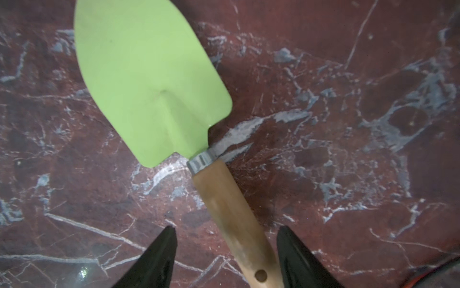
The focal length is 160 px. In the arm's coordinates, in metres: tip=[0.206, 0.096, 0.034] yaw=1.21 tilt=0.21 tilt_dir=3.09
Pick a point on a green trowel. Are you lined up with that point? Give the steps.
Green trowel: at (157, 89)
Going straight down, the gripper lands at: (227, 234)
Gap right in the picture ≈ -0.045 m
Gap up in the picture ≈ 0.077 m
Picture right, in the arm's axes = (cos(yaw), sin(yaw)) = (cos(1.21), sin(1.21)) = (0.353, 0.936)
Picture up, in the arm's axes = (-sin(yaw), cos(yaw)) = (-0.936, 0.353)
Move = gap right · picture right + gap up · picture up = -0.045 · (0.353, 0.936) + 0.077 · (-0.936, 0.353) = (-0.088, -0.015) m
Goal = tip + move = (0.206, 0.096) + (-0.088, -0.015) = (0.118, 0.081) m
Distance to move = √((-0.088)² + (-0.015)²) = 0.089 m
Lined up (within 0.02 m)? 0.089 ≥ 0.02, so no
